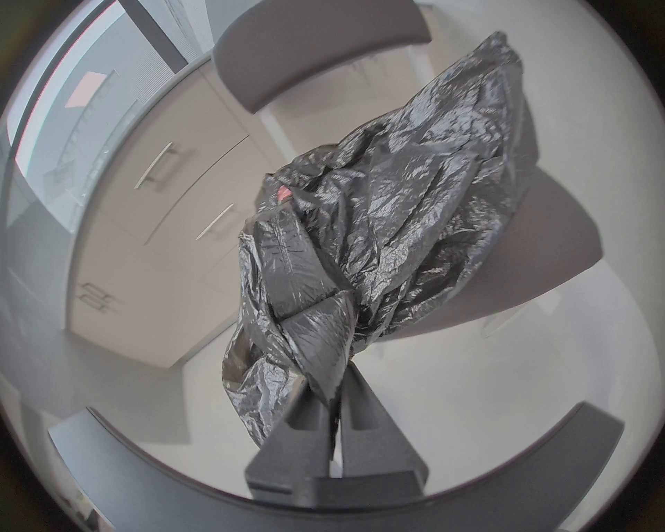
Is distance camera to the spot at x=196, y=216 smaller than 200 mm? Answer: no
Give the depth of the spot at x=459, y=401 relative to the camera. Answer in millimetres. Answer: approx. 338 mm
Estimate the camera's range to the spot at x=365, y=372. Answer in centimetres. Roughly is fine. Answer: approx. 49 cm
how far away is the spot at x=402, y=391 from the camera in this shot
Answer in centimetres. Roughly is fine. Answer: approx. 42 cm
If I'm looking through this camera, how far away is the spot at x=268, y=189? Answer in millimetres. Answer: approx. 238 mm
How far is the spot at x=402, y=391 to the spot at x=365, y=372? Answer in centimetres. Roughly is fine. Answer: approx. 12 cm
